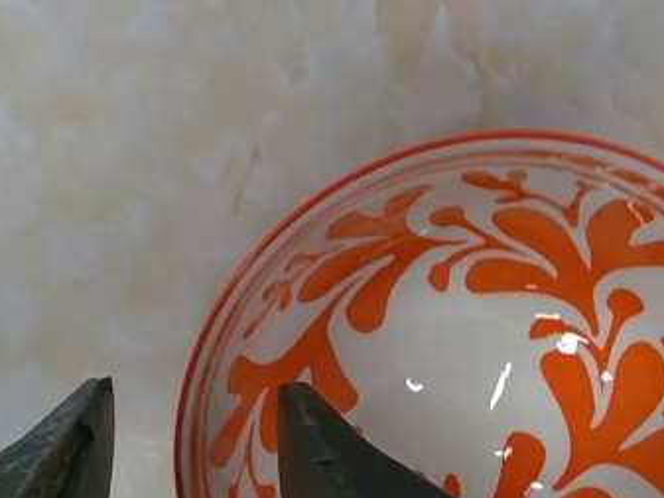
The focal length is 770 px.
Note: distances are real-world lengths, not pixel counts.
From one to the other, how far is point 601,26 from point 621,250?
0.059 m

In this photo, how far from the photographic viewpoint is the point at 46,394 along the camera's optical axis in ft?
0.709

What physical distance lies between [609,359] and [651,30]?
85mm

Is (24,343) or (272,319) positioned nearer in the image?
(272,319)

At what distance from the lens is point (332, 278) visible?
0.656 feet

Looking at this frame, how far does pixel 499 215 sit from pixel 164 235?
90 mm

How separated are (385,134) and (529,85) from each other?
39 mm

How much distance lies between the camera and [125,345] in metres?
0.216

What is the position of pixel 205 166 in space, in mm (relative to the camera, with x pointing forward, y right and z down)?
(216, -36, -23)

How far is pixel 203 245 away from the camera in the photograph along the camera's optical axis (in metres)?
0.216

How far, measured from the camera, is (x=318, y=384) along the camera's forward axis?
20.0 centimetres

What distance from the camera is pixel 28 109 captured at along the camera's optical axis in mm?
218

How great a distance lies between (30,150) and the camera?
0.218 meters

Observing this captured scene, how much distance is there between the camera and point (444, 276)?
20.6cm

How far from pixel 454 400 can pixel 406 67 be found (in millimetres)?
89

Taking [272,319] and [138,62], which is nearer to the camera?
[272,319]

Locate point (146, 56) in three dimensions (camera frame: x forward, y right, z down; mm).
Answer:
(217, -53, -55)

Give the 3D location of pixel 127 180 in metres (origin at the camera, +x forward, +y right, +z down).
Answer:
(0.217, -0.059, -0.020)

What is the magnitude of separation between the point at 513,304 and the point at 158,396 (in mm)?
100

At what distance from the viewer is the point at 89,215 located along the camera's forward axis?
0.217 metres

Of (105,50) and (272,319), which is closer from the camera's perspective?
(272,319)
